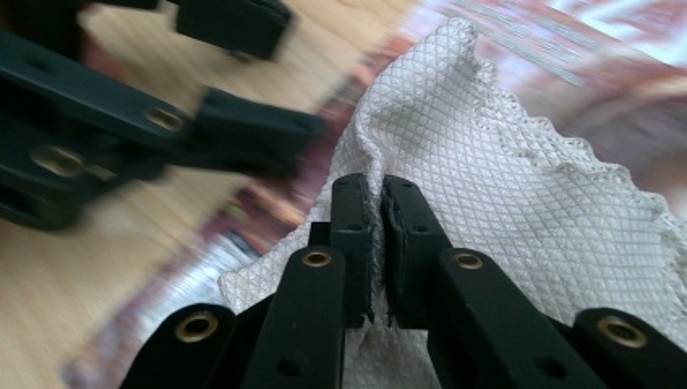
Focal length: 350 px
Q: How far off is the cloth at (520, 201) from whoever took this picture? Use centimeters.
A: 9.7
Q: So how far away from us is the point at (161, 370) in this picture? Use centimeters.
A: 4.6
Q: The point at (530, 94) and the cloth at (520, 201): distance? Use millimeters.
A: 59
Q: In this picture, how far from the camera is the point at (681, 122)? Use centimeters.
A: 12.7
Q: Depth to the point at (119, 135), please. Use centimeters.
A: 7.5
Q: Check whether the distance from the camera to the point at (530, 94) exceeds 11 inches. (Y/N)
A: N
